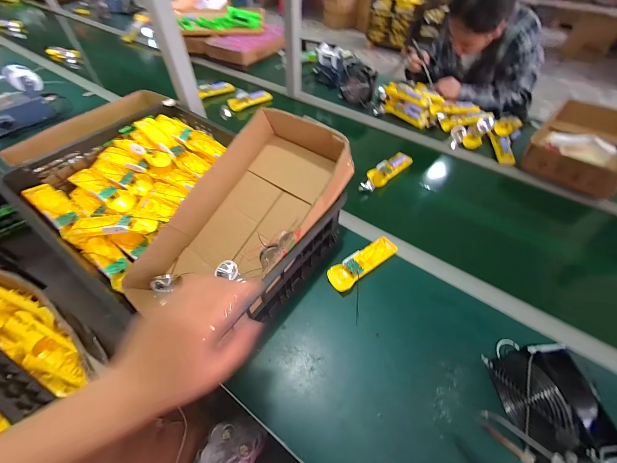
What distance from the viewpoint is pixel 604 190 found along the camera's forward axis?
2.215 ft

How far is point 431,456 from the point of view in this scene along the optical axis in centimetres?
36.7

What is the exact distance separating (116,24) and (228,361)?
7.209 ft

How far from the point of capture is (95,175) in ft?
1.96

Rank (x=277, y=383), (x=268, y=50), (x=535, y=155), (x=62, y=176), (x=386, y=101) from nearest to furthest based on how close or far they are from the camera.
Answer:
(x=277, y=383)
(x=62, y=176)
(x=535, y=155)
(x=386, y=101)
(x=268, y=50)

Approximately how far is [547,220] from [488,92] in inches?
19.51

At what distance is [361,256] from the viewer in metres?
0.55

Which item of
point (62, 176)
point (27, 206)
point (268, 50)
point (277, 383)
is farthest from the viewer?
point (268, 50)

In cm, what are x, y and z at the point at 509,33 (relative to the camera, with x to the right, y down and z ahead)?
(69.2, -68.0, 91.6)

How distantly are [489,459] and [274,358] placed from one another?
33.6cm

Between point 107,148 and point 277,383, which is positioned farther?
point 107,148

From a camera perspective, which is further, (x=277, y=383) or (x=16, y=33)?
(x=16, y=33)

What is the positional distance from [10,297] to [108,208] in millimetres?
247

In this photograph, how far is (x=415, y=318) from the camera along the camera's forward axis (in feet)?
1.60

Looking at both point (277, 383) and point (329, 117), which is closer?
point (277, 383)

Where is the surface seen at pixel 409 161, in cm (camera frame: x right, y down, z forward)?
(29.2, -20.1, 76.8)

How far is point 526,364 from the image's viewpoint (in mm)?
364

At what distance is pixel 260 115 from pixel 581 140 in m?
0.79

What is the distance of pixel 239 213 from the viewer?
533 millimetres

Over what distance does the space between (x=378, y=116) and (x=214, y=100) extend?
0.62 meters

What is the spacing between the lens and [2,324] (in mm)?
502

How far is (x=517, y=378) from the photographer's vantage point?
376 millimetres

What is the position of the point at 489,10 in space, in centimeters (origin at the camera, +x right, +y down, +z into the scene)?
(56.3, -68.9, 82.9)
